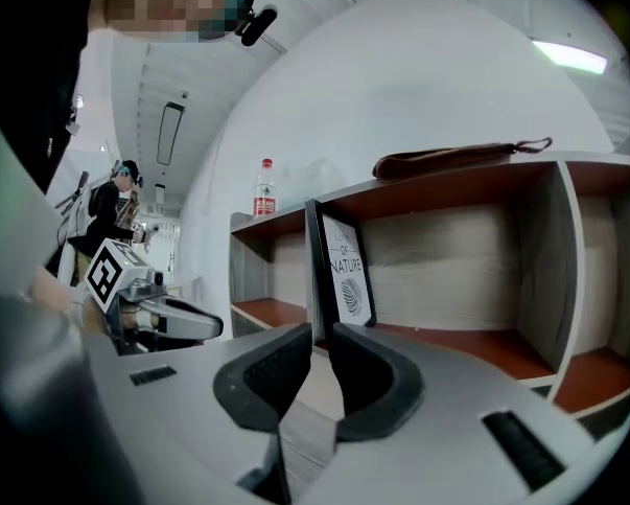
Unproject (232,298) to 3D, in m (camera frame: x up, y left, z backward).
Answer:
(-0.132, 0.237, -0.416)

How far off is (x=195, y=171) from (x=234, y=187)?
8.388 ft

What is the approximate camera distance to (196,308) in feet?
0.63

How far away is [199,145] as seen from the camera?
177.9cm

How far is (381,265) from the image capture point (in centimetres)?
28.3

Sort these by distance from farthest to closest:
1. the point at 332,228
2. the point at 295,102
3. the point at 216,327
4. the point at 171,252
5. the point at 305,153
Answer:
1. the point at 171,252
2. the point at 295,102
3. the point at 305,153
4. the point at 332,228
5. the point at 216,327

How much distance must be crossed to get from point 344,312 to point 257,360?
169mm

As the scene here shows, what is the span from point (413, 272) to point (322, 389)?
388mm

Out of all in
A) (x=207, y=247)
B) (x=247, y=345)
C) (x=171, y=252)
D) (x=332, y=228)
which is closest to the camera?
(x=247, y=345)

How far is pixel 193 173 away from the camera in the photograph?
7.895 feet

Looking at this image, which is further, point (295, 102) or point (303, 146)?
point (295, 102)

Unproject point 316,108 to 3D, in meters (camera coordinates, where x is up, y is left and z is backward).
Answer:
(0.479, -0.001, -0.414)

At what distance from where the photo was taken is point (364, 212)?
0.26 meters

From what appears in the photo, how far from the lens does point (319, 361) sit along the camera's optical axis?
1.184 feet

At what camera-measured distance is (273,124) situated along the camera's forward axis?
0.58 metres

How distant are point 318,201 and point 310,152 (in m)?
0.30

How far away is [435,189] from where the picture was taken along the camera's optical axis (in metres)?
0.15

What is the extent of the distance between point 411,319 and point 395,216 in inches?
7.40

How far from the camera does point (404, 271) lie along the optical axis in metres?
0.26

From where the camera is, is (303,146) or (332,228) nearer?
(332,228)

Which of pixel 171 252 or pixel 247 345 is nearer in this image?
pixel 247 345

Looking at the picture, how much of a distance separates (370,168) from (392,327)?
31.8 cm

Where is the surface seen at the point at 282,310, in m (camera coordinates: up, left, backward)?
(-0.143, 0.081, -0.378)
